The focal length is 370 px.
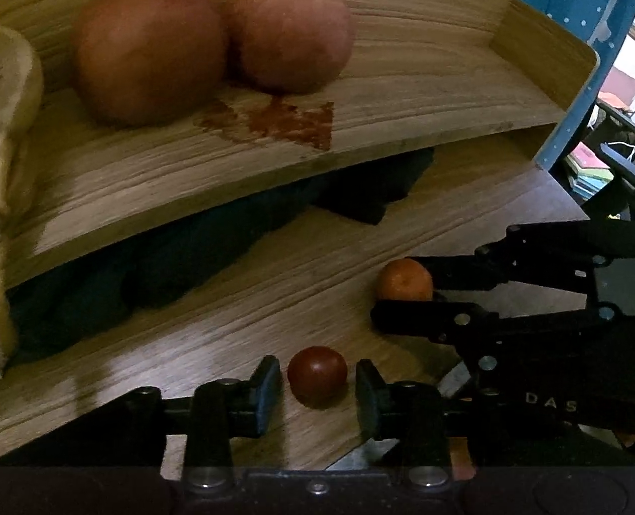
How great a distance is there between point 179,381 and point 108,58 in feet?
0.45

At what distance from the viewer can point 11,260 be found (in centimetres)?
9.7

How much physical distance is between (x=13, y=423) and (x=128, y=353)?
0.235 ft

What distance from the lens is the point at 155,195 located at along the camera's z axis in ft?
0.41

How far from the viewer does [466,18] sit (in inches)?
10.40

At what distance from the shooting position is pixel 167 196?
12.8 cm

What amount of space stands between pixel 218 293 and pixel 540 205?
0.27 meters

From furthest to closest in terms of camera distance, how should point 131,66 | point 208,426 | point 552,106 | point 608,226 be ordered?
1. point 552,106
2. point 608,226
3. point 131,66
4. point 208,426

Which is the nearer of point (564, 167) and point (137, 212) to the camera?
point (137, 212)

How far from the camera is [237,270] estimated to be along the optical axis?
190 millimetres

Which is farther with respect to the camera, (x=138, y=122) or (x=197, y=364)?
(x=197, y=364)

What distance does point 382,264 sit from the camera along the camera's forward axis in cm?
21.2

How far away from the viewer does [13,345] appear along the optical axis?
0.281ft

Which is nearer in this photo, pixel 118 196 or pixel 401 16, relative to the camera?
pixel 118 196

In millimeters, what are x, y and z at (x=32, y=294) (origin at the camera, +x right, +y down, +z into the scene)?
(-109, 12, 114)

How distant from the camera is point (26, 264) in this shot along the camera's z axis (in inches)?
3.98

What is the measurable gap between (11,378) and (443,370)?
21.9 cm

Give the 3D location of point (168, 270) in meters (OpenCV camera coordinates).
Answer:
(-0.063, 0.005, 0.151)

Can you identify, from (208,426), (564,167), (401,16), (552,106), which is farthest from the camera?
(564,167)

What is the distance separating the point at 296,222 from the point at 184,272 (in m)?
0.08

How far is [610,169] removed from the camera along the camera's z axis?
0.61m

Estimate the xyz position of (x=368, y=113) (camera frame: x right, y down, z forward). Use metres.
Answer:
(0.026, -0.073, 0.181)

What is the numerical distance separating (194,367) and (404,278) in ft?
0.35
